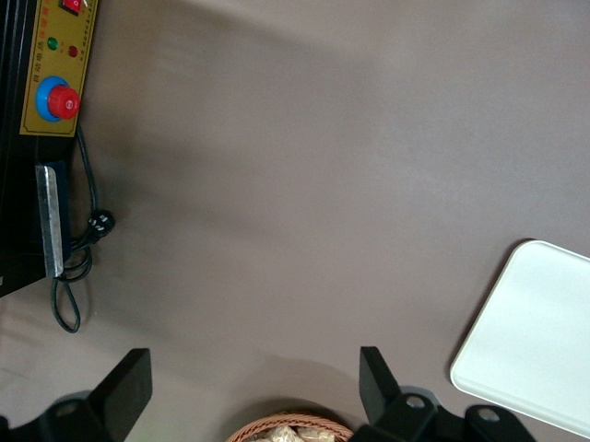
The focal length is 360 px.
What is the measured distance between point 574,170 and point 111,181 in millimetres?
648

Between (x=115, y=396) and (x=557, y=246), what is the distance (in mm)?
573

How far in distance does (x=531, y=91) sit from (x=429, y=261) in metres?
0.26

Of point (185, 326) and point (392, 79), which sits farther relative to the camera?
point (185, 326)

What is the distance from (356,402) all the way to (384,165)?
394 mm

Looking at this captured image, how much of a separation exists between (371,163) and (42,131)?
416mm

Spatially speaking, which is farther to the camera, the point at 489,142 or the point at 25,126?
the point at 489,142

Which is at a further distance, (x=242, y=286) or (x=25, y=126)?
(x=242, y=286)

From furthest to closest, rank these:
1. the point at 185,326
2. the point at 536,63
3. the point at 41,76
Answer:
the point at 185,326, the point at 536,63, the point at 41,76

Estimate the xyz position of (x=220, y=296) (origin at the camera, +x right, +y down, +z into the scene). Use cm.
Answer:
(-11.7, 10.9, 54.5)

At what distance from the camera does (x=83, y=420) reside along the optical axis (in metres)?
0.09

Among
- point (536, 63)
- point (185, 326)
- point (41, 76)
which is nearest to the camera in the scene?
point (41, 76)

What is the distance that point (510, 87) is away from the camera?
464 millimetres

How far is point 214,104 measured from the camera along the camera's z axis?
48.8 cm

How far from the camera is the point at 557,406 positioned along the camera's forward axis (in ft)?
1.80

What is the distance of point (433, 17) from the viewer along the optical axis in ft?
1.48

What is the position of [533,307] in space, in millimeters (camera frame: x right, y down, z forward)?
(343, 118, 517)

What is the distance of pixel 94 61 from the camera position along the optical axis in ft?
1.57

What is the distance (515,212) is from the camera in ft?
1.62

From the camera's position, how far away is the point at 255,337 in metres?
0.56

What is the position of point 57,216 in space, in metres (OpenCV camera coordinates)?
(-0.306, -0.011, 0.452)

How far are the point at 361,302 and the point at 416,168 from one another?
0.685ft

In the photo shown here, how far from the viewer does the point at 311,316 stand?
0.54 metres
